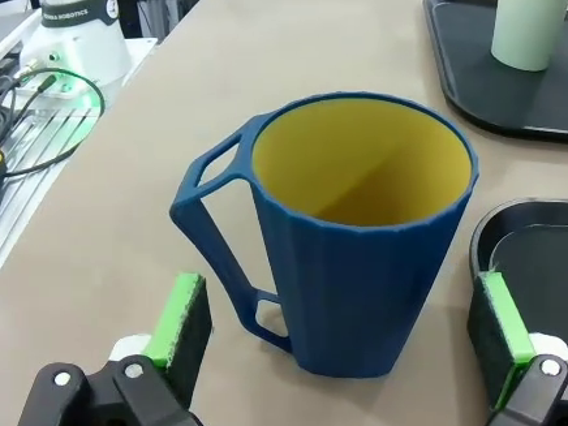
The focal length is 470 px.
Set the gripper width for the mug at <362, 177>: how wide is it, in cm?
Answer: 9.6 centimetres
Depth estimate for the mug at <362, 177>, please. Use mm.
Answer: 203 millimetres
